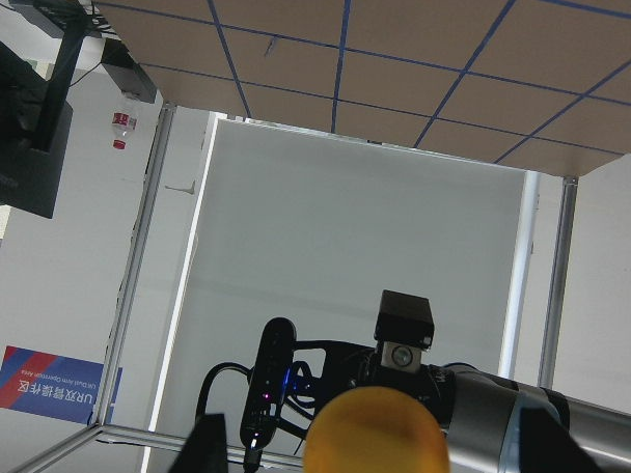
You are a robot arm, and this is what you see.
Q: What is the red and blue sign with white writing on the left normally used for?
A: It is used to give people information about the area.
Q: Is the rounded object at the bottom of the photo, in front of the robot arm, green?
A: No
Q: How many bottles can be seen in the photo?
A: One
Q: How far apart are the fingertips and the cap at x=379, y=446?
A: 24 millimeters
